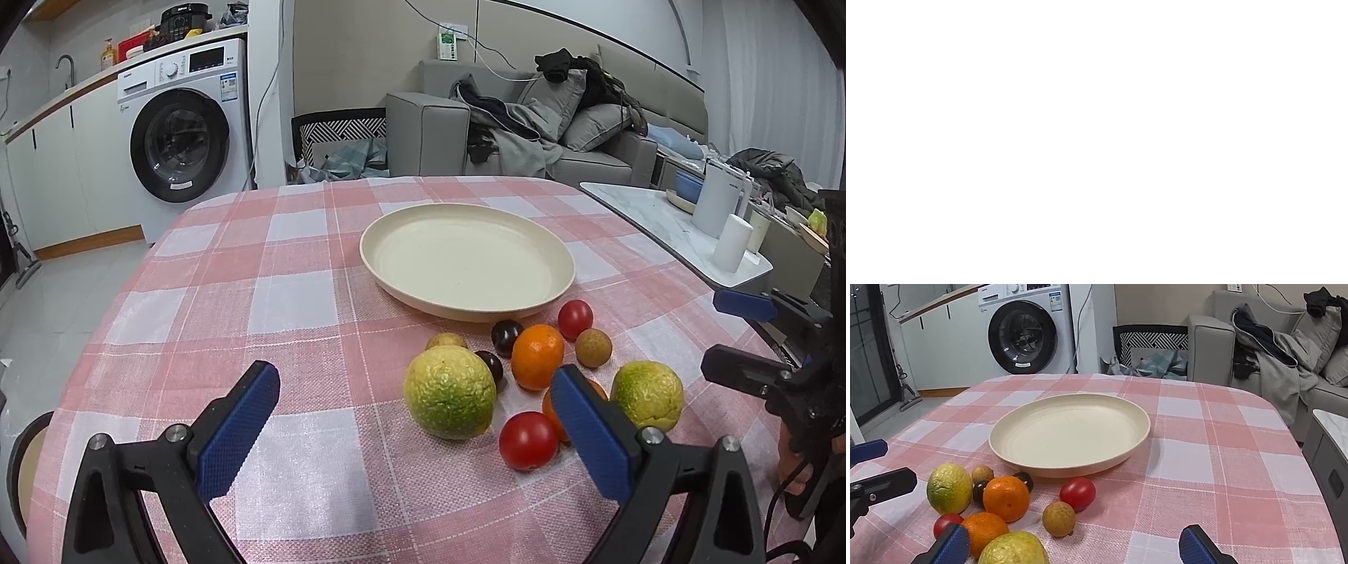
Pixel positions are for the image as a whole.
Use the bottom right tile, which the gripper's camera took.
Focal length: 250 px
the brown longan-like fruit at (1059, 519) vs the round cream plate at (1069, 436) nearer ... the brown longan-like fruit
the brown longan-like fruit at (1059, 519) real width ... 1.1 in
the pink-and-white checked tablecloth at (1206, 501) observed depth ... 8.3 in
